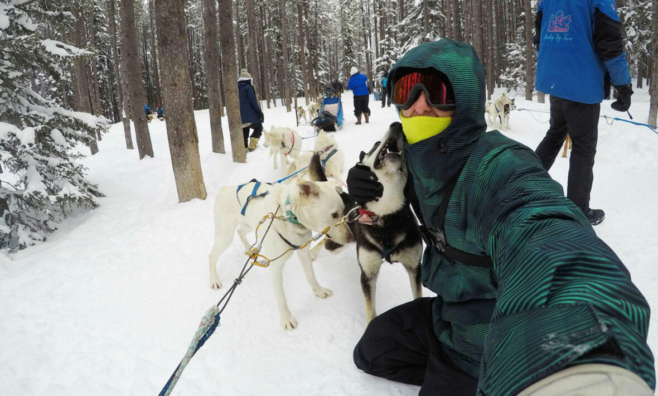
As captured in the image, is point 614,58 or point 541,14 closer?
point 614,58

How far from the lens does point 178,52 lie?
18.8 ft

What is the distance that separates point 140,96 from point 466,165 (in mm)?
11424

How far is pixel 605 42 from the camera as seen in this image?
115 inches

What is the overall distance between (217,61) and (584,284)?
38.5 feet

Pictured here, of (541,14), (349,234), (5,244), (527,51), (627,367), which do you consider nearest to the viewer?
(627,367)

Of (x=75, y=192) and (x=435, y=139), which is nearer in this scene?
(x=435, y=139)

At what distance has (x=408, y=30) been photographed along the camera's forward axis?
93.4 ft

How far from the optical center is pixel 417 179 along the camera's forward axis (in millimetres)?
1756

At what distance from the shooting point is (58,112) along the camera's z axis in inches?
235

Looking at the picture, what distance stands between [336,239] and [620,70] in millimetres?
3171

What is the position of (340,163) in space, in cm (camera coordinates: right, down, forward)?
(25, -71, 658)

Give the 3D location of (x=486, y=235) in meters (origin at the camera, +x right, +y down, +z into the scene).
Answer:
(0.56, 0.13, 1.14)

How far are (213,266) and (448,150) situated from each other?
3166 millimetres

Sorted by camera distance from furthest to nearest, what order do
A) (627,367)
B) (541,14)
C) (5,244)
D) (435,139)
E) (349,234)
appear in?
(5,244) > (541,14) > (349,234) > (435,139) > (627,367)

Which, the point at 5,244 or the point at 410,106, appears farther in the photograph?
the point at 5,244

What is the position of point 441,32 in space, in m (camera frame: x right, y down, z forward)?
(9.34, -13.72, 26.38)

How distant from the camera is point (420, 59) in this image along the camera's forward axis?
5.12 ft

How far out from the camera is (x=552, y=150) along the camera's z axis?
144 inches

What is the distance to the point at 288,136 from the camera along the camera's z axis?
749cm

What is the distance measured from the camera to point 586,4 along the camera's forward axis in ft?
9.84

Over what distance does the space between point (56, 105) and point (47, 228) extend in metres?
2.39

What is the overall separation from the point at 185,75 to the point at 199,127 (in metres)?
16.8
